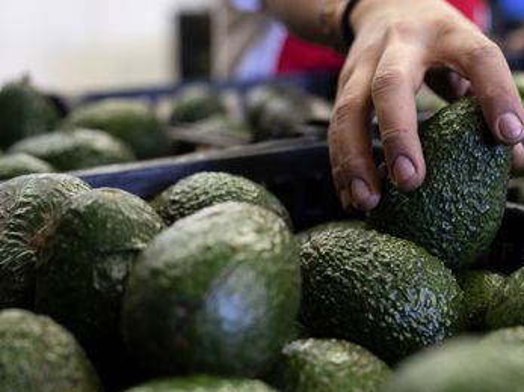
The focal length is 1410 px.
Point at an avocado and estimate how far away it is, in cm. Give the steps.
Location: (94, 269)
Edge pixels: (106, 189), (106, 386)
Apparent size = 386 − 189 = 197 px
Actual size ≈ 9.5 cm
Distance from the camera = focal length × actual size / apparent size = 1410 × 9.5 / 197 = 68.0 cm
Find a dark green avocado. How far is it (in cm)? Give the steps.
Location: (213, 293)
Edge pixels: (136, 358), (289, 231)
Apparent size = √((289 − 136)² + (358 − 231)²) = 199 px
Actual size ≈ 8.8 cm
Distance from the camera = focal length × actual size / apparent size = 1410 × 8.8 / 199 = 62.4 cm
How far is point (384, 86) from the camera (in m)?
0.814
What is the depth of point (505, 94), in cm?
79.1
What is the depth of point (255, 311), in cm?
62.7
